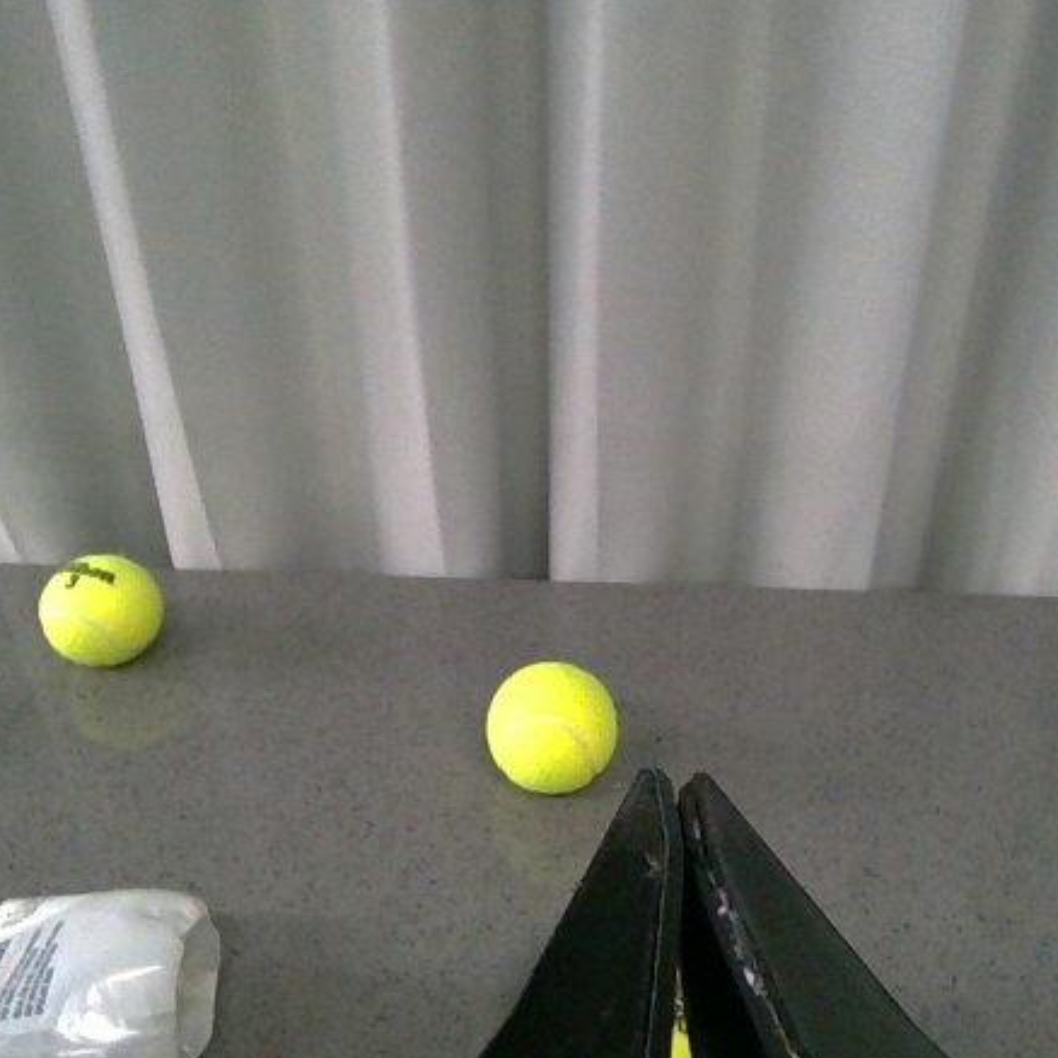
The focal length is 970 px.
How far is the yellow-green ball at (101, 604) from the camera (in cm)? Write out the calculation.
Actual size ~ 6.7 cm
Edges: (101, 556), (101, 665)
Size in pixels = 665 - 556 = 109 px
Depth = focal length * actual size / size in pixels = 970 * 6.7 / 109 = 59.6 cm
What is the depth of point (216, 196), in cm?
59.0
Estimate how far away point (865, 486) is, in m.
0.66
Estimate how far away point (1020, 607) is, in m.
0.69
